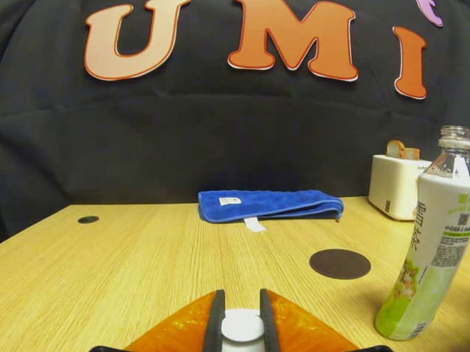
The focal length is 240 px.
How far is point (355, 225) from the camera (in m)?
0.443
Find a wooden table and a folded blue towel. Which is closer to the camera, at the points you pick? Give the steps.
Wooden table: pixel (97, 271), depth: about 27.8 cm
Folded blue towel: pixel (270, 204), depth: about 53.7 cm
Depths: 27.8 < 53.7
Answer: wooden table
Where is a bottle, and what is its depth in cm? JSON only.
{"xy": [438, 241], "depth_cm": 11.3}
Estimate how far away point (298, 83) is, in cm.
49.8
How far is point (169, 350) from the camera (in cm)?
8.0
